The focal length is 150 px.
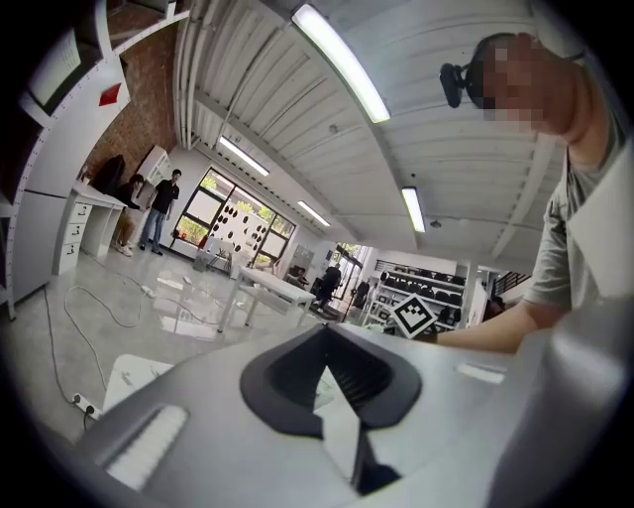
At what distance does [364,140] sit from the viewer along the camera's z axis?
1.750 metres

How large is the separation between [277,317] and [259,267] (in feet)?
6.423

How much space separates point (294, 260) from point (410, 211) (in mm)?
3757

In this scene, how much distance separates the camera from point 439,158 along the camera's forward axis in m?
1.442

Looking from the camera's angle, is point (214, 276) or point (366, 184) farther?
point (214, 276)

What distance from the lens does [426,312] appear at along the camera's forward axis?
0.221 meters

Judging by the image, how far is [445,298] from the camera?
2.587 m

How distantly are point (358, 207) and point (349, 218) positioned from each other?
2.278 feet

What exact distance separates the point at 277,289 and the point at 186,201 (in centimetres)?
411.9

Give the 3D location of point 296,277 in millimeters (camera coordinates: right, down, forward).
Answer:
(-658, 717, 4425)

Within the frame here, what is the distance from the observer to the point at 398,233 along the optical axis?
3779 mm

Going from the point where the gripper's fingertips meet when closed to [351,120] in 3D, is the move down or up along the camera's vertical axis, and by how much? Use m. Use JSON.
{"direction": "up", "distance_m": 1.770}

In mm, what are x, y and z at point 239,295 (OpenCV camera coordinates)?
(-1703, 897, 2932)

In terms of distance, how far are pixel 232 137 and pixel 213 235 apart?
2814mm

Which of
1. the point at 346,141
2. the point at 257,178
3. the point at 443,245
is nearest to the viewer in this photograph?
the point at 346,141

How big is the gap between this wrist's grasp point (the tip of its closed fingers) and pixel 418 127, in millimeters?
2209

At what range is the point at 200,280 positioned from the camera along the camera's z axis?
2.532 metres

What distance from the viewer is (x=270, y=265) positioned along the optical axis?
430.1 cm

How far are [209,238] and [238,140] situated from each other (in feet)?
8.085

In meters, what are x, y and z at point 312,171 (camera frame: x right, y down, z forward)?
(-0.126, -1.710, 2.873)

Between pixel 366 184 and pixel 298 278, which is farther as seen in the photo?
pixel 298 278

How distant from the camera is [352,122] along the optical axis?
155.7 centimetres

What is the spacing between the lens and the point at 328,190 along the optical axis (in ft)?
10.979

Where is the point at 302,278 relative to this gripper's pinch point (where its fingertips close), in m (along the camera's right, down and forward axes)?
(-0.495, 0.706, 4.394)

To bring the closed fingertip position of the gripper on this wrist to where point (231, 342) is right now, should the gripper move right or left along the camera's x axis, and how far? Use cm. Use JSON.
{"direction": "left", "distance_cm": 91.4}

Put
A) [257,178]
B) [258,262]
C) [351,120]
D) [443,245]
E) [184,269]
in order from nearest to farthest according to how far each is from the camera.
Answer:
[351,120] → [184,269] → [443,245] → [257,178] → [258,262]

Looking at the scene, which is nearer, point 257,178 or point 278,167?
point 278,167
